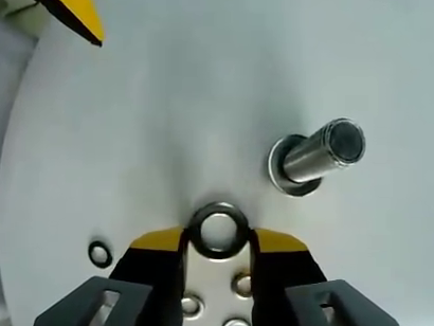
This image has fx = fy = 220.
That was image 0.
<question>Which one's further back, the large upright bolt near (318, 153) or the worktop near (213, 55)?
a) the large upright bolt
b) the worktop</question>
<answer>b</answer>
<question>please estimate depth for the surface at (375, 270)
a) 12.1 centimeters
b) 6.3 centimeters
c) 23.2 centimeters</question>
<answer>a</answer>
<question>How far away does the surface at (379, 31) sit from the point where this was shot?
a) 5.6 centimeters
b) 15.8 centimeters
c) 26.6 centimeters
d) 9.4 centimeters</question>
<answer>b</answer>
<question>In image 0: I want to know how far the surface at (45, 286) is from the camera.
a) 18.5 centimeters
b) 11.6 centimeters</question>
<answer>b</answer>
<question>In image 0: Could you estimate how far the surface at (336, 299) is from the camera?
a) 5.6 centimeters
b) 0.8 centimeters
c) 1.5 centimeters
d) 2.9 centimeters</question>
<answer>a</answer>
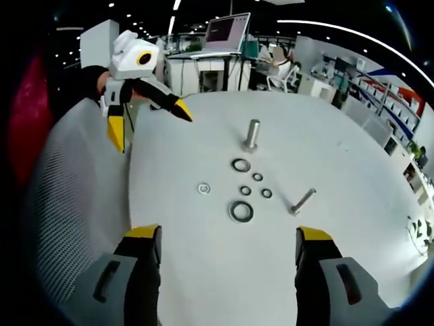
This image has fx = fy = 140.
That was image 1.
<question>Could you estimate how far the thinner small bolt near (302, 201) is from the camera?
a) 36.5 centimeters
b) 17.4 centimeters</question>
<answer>b</answer>
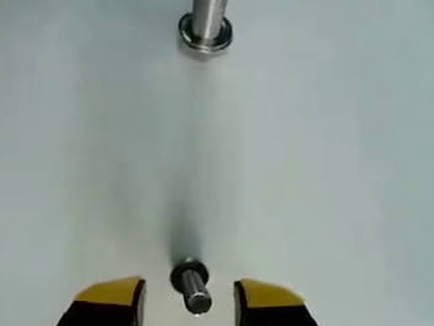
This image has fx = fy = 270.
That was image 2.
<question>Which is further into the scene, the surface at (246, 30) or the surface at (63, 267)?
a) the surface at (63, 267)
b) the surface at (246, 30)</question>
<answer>b</answer>
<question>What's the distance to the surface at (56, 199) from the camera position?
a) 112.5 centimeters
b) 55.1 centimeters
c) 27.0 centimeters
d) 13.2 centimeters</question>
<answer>d</answer>
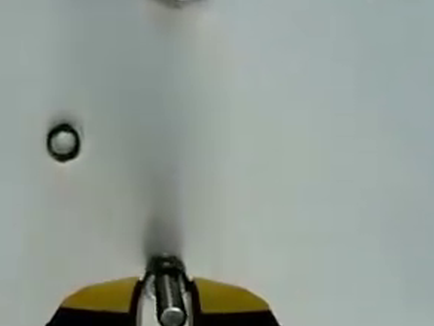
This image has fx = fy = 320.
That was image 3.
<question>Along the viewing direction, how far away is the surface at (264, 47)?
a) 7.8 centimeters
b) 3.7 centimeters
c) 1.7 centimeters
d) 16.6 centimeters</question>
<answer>d</answer>
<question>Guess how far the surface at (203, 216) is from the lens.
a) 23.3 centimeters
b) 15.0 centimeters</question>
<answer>b</answer>
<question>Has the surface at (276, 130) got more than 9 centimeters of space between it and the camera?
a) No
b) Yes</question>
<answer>b</answer>
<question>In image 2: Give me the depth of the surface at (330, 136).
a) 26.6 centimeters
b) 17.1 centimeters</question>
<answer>b</answer>
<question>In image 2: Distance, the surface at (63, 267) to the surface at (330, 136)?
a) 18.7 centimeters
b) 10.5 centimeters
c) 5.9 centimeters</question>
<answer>a</answer>
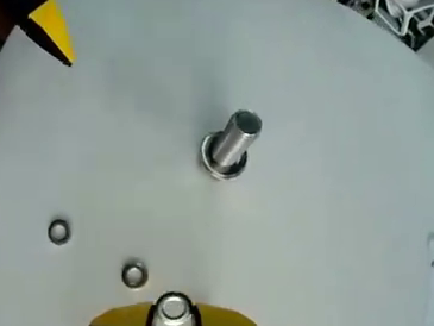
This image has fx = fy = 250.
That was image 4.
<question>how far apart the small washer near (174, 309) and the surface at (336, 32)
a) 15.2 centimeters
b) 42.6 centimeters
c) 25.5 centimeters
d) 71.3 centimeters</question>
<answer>b</answer>
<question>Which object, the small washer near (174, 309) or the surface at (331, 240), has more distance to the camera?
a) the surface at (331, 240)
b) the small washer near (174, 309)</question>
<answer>a</answer>
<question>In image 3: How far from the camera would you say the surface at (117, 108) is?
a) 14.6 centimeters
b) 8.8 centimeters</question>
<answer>a</answer>
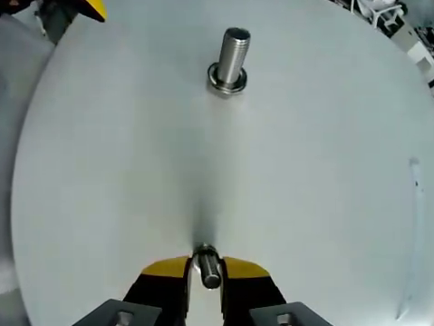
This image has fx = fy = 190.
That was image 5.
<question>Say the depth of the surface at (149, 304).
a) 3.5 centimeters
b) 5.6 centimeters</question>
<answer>b</answer>
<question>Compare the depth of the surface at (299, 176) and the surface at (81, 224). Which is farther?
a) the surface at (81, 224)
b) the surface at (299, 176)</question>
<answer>b</answer>
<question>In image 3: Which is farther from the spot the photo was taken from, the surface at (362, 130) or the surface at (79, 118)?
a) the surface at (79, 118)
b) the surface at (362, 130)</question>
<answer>b</answer>
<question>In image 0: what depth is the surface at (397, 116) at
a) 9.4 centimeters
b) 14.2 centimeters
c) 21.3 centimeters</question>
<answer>b</answer>
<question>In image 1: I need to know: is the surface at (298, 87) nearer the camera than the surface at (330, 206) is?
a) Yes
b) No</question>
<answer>b</answer>
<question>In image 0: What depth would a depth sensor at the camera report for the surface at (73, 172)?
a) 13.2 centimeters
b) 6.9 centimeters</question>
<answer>a</answer>
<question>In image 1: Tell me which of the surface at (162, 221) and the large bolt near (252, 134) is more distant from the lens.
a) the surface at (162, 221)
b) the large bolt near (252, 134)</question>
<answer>b</answer>
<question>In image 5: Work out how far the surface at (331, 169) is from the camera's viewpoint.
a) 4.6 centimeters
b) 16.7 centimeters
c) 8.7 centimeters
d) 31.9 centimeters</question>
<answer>b</answer>
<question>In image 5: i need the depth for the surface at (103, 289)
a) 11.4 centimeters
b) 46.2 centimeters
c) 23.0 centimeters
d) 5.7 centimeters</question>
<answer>a</answer>
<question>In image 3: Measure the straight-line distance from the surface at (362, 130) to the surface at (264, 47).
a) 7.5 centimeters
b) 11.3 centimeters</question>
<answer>a</answer>
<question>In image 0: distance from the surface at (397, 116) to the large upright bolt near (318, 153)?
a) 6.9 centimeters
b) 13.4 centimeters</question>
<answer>b</answer>
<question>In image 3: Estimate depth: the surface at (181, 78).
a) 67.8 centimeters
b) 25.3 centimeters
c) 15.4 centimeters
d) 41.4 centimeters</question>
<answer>c</answer>
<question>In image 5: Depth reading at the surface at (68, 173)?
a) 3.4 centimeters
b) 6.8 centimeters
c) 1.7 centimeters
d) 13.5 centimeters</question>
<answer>d</answer>
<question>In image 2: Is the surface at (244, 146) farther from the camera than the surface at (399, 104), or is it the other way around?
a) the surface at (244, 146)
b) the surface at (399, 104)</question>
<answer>b</answer>
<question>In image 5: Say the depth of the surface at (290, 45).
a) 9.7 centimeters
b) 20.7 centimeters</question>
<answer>b</answer>
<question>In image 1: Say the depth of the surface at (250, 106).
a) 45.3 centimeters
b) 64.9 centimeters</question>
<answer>a</answer>
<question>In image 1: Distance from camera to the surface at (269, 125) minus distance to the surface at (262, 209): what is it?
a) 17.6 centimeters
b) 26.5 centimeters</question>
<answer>a</answer>
